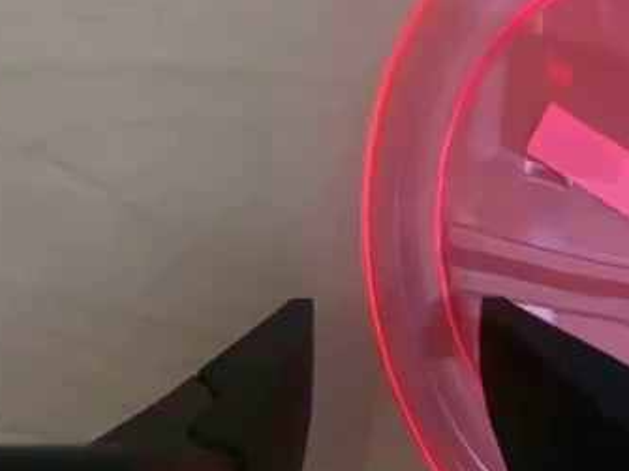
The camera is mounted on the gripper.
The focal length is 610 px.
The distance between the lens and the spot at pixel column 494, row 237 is 5.2 inches.
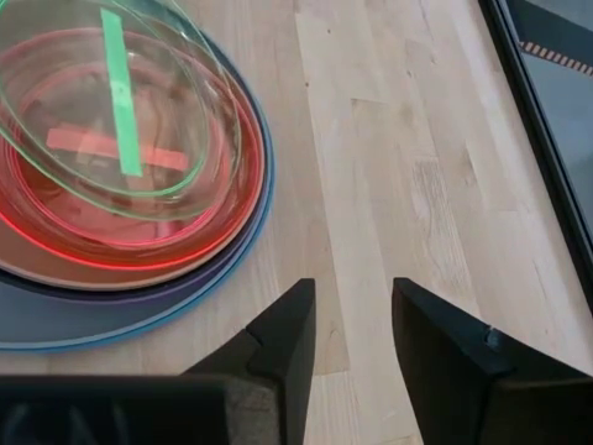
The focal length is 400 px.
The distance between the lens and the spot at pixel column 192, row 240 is 9.6 inches.
